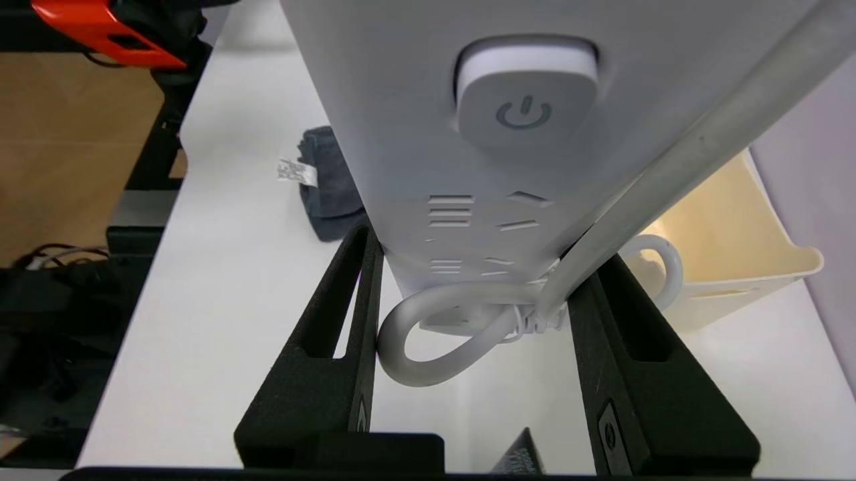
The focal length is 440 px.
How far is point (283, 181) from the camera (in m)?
0.42
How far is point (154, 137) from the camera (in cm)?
58.9
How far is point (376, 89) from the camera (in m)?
0.06
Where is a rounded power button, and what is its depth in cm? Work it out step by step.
Pixel: (527, 77)
Edge pixels: (457, 94), (596, 88)
Span in the image = √((596 - 457)² + (94 - 88)²) = 139 px
Actual span ≈ 1.8 cm
Depth = focal length · actual span / span in the image = 440 · 1.8 / 139 = 5.7 cm
